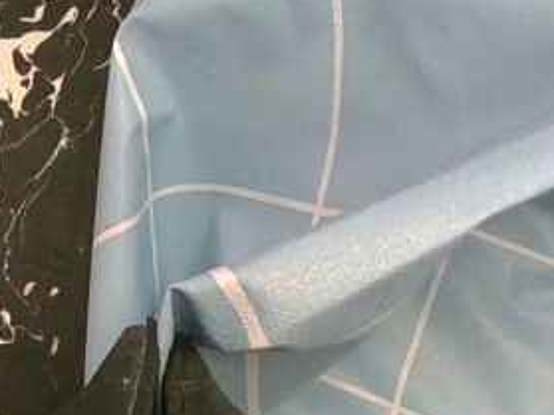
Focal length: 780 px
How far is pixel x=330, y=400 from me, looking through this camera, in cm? 33.0
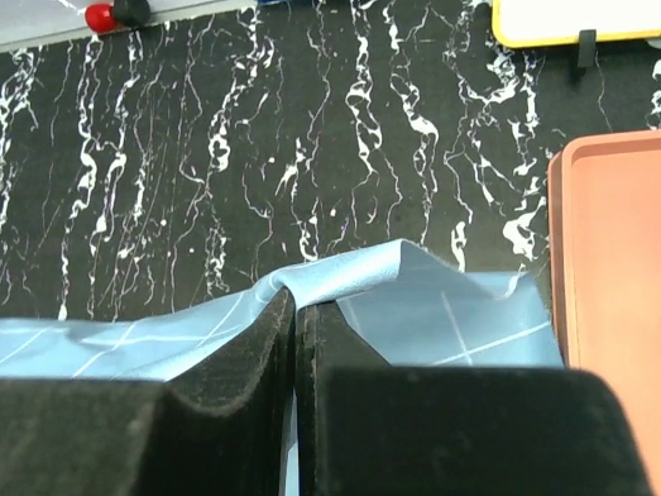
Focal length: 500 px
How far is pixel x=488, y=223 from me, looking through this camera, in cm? 44.8
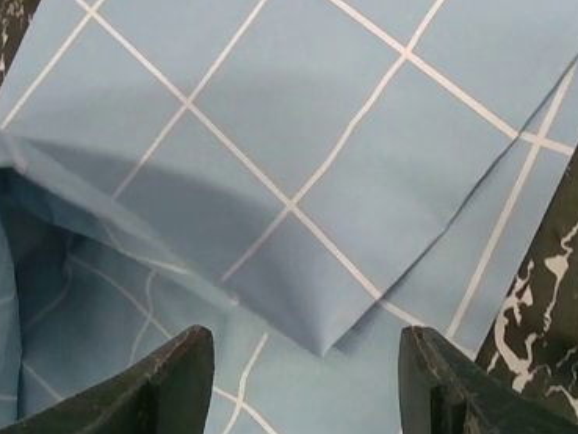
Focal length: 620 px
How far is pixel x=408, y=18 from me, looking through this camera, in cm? 25.7
